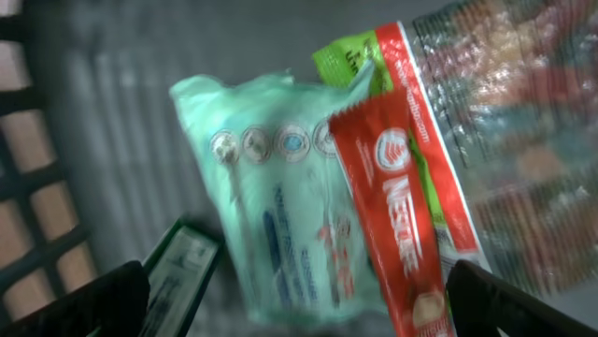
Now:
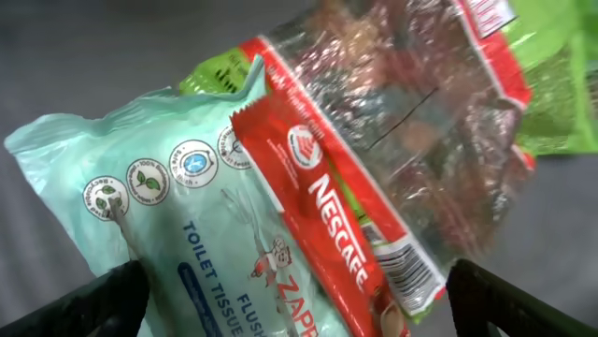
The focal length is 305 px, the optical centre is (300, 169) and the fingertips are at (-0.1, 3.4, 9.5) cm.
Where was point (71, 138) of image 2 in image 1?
[210, 94]
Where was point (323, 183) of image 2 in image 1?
[400, 185]
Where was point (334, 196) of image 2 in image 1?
[408, 197]
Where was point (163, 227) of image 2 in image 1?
[258, 183]
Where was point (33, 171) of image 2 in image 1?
[183, 114]
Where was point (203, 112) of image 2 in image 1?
[310, 101]
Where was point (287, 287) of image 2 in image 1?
[339, 256]
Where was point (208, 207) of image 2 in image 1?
[294, 179]
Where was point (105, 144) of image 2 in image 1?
[232, 107]
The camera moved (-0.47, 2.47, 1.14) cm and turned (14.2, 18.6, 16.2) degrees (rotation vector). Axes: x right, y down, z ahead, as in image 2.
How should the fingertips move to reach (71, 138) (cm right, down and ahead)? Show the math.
Same point in image 1: (210, 94)
Lens distortion: small
Corrected for the turn = (210, 94) rotated by (-14.2, -18.6, -16.2) degrees = (80, 212)
Parallax in y = 212 - 138 = 74 px
Pixels from centre = 212 - 169 = 43 px
Depth = (focal length × move down - pixels from centre × move ahead) / parallax = (305 × 2.47 - 43 × 1.14) / 74 = (753.35 - 49.02) / 74 = 704.33 / 74 = 9.5 cm
Right of the camera = (x - centre x) × depth / focal length = (71 - 300) × 9.5 / 305 = -7.1 cm
Down from the camera = (y - centre y) × depth / focal length = (138 - 169) × 9.5 / 305 = -1.0 cm
From the fingertips = (right, down, depth) - fingertips = (-7.1, -1.0, 9.5) - (-0.1, 3.4, 9.5) = (-7.0, -4.4, 0.0) cm
Would the fingertips close on that exact spot? no
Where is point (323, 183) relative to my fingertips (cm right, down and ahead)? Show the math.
Same point in image 1: (400, 185)
Lens distortion: small
Corrected for the turn = (400, 185) rotated by (-14.2, -18.6, -16.2) degrees = (311, 245)
Parallax in y = 245 - 183 = 62 px
Pixels from centre = 245 - 169 = 76 px
Depth = (focal length × move down - pixels from centre × move ahead) / parallax = (305 × 2.47 - 76 × 1.14) / 62 = (753.35 - 86.64) / 62 = 666.71 / 62 = 10.8 cm
Right of the camera = (x - centre x) × depth / focal length = (323 - 300) × 10.8 / 305 = 0.8 cm
Down from the camera = (y - centre y) × depth / focal length = (183 - 169) × 10.8 / 305 = 0.5 cm
From the fingertips = (right, down, depth) - fingertips = (0.8, 0.5, 10.8) - (-0.1, 3.4, 9.5) = (0.9, -2.9, 1.3) cm
Would the fingertips close on that exact spot? no
